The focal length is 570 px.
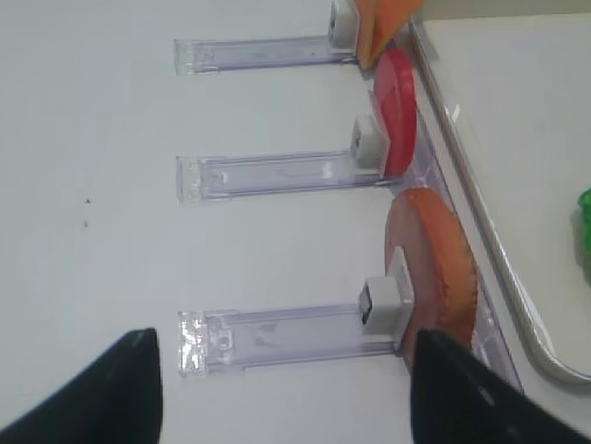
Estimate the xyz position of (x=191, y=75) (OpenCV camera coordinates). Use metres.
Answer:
(-0.087, -0.122, 0.476)

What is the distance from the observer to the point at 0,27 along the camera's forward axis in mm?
509

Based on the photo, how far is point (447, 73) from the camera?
1.583ft

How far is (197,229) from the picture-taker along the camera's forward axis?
0.383 meters

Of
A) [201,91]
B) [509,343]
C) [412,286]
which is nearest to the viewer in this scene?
[412,286]

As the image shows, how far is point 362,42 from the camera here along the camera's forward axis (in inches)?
18.61

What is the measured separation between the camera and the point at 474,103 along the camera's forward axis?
1.515 ft

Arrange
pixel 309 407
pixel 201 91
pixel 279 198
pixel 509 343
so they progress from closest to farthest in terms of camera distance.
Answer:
1. pixel 309 407
2. pixel 509 343
3. pixel 279 198
4. pixel 201 91

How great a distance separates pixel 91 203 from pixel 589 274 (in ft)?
1.086

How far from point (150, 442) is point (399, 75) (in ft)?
0.968

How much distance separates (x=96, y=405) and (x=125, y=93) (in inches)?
16.27

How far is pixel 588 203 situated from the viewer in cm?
38.2

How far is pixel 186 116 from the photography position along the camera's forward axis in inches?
17.58

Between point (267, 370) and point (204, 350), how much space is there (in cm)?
3.8

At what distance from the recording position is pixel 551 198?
40.7 cm

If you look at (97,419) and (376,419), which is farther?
(376,419)

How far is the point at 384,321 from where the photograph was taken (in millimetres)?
316

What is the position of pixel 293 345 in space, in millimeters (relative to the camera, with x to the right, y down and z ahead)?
(-1, 72, 336)

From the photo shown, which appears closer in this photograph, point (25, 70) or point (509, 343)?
point (509, 343)

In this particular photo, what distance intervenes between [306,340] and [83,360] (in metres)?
0.128

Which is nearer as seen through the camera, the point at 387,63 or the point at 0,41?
the point at 387,63

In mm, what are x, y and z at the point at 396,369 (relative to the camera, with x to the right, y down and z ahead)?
(57, 84, 330)

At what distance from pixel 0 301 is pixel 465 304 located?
0.888ft
